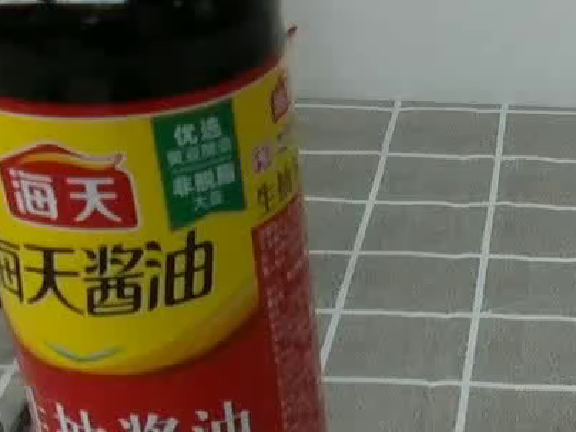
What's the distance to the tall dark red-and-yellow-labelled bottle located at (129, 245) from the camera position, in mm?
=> 248
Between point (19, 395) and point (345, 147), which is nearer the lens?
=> point (19, 395)
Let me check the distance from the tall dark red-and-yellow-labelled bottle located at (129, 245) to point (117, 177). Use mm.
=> 14
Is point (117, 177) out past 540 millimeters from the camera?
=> no
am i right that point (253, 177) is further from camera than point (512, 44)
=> no
